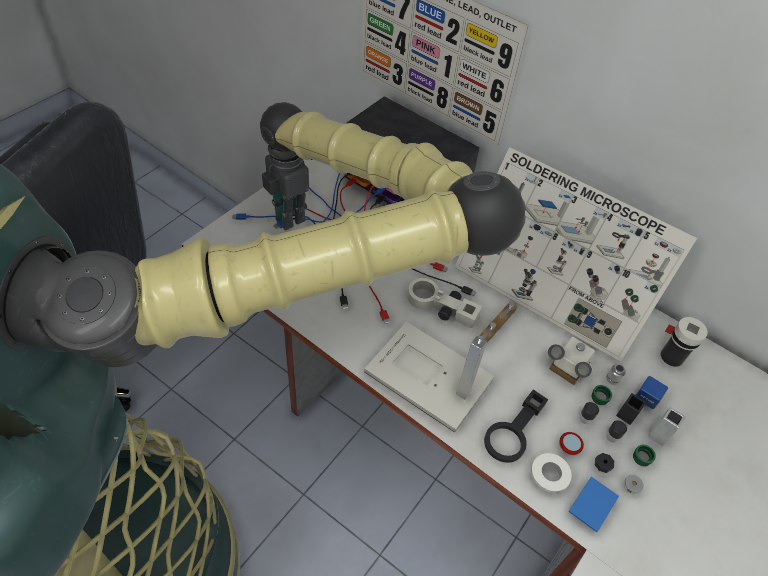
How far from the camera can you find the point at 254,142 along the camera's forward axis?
222.5cm

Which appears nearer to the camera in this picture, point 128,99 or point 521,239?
point 521,239

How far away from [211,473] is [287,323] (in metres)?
0.794

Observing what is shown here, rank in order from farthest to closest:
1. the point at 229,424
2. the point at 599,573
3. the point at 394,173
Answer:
the point at 229,424, the point at 599,573, the point at 394,173

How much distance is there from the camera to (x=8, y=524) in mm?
804

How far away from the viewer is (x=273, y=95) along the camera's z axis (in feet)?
6.555

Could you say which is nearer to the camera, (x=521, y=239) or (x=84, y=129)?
(x=84, y=129)

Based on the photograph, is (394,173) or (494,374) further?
(494,374)

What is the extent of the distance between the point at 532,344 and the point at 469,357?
0.899 ft

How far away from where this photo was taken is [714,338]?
1473 mm

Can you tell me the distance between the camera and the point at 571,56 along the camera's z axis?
129.1 centimetres

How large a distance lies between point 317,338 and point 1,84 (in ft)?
7.003

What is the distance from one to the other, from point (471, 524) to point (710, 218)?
1.107 metres

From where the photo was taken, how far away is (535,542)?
191.1cm

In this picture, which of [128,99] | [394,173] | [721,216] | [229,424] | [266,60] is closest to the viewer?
[394,173]

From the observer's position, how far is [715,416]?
4.417ft

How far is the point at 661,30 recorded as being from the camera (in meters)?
1.152

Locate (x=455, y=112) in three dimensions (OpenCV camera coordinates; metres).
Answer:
(0.169, -0.415, 1.566)

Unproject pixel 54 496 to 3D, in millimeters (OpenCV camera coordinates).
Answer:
(-430, 272, 865)

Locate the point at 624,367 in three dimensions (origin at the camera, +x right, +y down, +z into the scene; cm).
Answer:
(51.1, 16.9, 140.6)

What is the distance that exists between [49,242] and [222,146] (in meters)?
1.579

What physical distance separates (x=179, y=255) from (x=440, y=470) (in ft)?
4.609

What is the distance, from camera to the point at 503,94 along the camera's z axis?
1.445 metres
